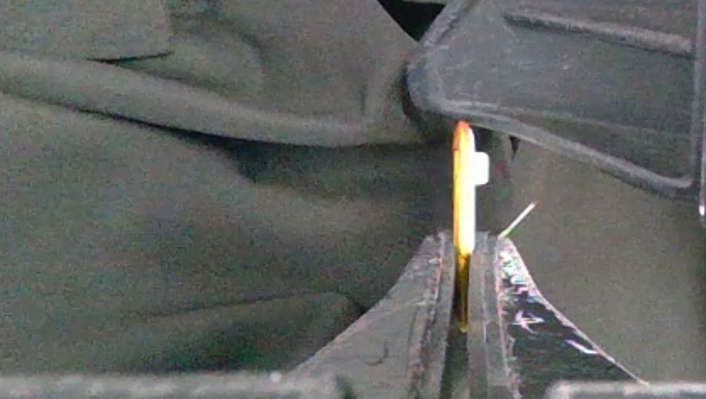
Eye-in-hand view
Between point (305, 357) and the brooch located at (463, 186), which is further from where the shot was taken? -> point (305, 357)
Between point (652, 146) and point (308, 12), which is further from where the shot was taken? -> point (308, 12)
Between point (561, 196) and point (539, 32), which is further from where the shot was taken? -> point (561, 196)
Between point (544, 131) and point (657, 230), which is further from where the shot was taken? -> point (657, 230)
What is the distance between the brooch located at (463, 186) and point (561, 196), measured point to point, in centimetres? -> 12.9 cm
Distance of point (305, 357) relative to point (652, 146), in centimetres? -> 12.7 cm
